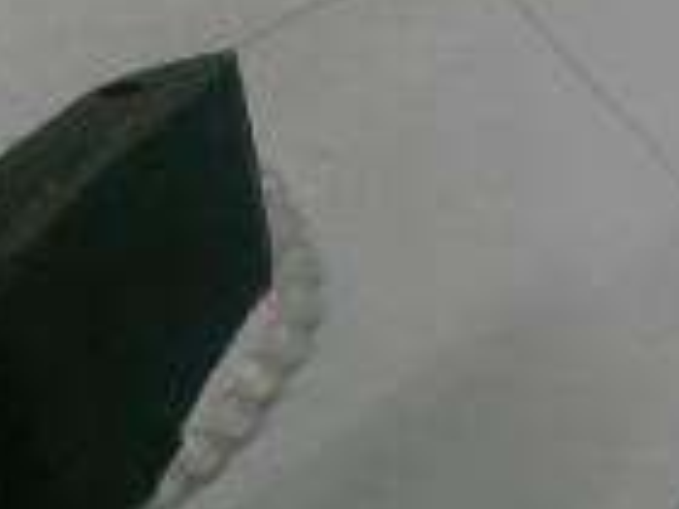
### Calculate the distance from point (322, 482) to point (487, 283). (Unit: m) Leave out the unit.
0.034

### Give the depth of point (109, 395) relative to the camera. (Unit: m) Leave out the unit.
0.084

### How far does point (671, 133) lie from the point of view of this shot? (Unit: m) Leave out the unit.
0.153

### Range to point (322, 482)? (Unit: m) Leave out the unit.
0.137

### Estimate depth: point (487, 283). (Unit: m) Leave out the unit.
0.146

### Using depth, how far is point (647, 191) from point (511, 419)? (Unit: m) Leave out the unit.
0.040

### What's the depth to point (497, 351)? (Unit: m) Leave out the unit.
0.141

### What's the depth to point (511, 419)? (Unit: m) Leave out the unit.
0.137

